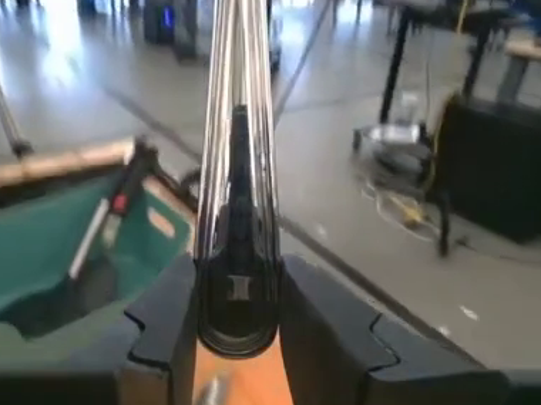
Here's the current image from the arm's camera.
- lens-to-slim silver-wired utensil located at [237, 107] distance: 10.6 cm
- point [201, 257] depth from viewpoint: 11.1 cm
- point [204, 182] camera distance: 11.1 cm
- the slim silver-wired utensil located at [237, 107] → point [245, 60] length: 1.1 cm
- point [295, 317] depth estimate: 9.0 cm
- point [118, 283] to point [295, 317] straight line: 53.1 cm
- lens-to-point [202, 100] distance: 366.0 cm
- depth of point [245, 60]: 10.5 cm
